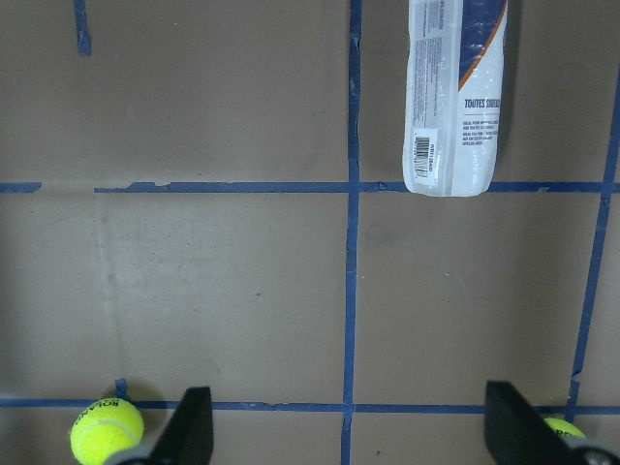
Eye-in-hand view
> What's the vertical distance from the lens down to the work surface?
0.424m
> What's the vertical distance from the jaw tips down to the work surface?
0.284m
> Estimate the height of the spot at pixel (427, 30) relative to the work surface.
0.062m
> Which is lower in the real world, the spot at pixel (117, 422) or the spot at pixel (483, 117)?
The spot at pixel (117, 422)
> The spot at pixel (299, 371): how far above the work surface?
0.000m
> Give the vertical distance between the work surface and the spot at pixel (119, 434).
0.052m
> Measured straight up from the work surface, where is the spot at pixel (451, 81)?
0.071m
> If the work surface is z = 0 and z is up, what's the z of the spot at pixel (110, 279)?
0.000m
